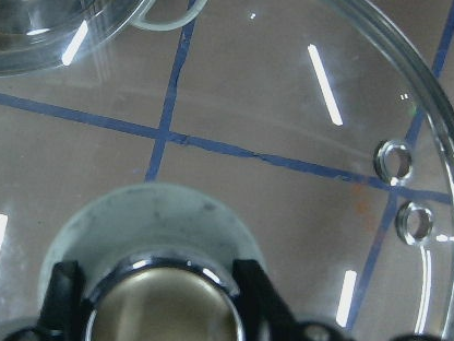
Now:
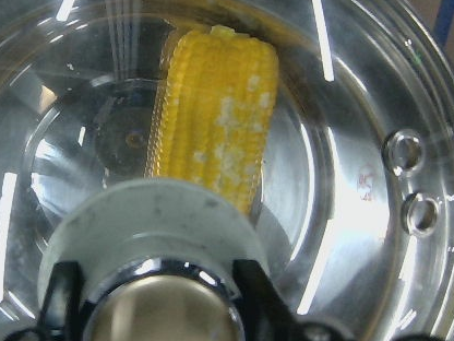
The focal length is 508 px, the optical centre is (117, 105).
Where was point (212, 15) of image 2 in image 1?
out of view
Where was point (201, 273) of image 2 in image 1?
moved
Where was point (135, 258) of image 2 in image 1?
moved
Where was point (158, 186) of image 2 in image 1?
moved
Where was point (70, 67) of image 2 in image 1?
out of view
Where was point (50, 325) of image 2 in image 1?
on the gripper
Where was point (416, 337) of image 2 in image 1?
on the gripper
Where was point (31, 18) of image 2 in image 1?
out of view
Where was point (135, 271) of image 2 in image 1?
moved
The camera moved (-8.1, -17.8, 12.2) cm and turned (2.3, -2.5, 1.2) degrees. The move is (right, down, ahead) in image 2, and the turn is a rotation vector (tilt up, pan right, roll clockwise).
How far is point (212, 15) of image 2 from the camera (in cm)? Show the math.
Same point in image 1: out of view, so can't triangulate
Depth by eye: about 21.5 cm
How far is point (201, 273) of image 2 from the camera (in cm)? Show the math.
Same point in image 1: it moved, so can't triangulate
Depth by eye: about 13.3 cm
